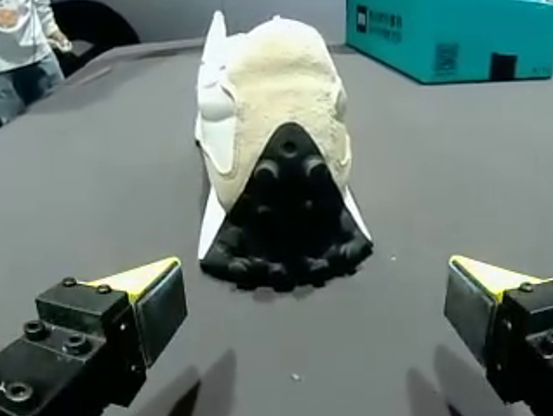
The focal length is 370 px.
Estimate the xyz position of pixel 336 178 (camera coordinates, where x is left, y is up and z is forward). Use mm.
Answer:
(-27, 13, 165)

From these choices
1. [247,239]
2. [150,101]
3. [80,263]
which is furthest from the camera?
[150,101]

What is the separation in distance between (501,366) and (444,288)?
10.6 cm

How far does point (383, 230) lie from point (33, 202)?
265mm

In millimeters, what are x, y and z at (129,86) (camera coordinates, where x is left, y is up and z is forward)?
(242, 185, 540)

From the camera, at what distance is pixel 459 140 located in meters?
0.315

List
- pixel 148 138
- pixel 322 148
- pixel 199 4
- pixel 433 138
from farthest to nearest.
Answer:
pixel 199 4 > pixel 148 138 > pixel 433 138 > pixel 322 148

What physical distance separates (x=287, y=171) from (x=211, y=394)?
97mm

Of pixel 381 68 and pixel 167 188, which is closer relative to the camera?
pixel 167 188

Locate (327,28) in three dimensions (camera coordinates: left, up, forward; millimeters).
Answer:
(-374, 1340, 2522)

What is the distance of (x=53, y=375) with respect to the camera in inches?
2.27

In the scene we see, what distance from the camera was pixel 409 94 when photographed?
43.9 cm

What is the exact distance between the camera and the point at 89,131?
37.9 cm

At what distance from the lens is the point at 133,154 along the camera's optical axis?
0.328 m

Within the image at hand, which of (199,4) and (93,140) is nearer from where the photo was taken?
(93,140)

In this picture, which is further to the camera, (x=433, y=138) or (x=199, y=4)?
(x=199, y=4)

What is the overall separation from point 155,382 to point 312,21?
9.051ft

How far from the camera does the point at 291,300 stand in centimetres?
17.7

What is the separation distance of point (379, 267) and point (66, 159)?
300mm

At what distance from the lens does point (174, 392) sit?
13.5cm

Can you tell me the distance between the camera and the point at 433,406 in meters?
0.119

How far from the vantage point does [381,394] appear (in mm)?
129

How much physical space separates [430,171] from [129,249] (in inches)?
8.84
